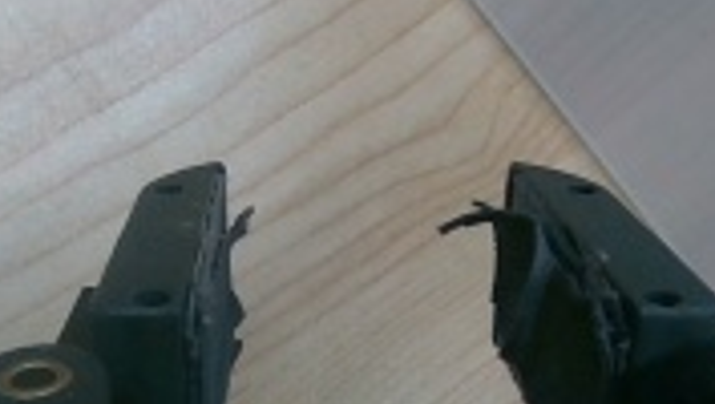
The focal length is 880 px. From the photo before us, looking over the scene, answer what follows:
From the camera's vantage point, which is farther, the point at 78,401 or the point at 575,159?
the point at 575,159

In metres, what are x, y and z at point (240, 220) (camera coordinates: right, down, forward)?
(-0.021, 0.003, 0.157)

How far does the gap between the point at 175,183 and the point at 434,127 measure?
72 millimetres

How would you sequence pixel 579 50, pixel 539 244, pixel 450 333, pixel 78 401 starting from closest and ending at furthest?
1. pixel 78 401
2. pixel 539 244
3. pixel 450 333
4. pixel 579 50

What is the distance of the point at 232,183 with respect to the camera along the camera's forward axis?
0.524ft

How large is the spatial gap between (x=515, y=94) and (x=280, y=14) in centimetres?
4.9

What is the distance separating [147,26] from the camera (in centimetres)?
16.5

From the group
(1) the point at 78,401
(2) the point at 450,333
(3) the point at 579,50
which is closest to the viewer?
(1) the point at 78,401

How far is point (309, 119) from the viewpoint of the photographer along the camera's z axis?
0.549 ft

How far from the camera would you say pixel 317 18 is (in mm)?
175

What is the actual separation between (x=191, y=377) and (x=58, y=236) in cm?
7.7

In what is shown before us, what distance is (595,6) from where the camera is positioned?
190 mm

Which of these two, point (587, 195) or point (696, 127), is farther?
point (696, 127)

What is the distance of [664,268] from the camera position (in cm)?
8.7

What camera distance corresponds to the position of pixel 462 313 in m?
0.162

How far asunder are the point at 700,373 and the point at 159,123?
108mm

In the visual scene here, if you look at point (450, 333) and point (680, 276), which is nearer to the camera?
point (680, 276)

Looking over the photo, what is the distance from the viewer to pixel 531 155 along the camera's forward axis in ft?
0.580

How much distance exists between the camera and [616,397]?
0.081 metres

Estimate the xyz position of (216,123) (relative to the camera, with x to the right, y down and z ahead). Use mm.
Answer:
(-26, -14, 163)

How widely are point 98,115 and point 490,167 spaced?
0.246ft

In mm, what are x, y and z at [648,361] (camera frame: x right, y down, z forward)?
(26, 14, 80)
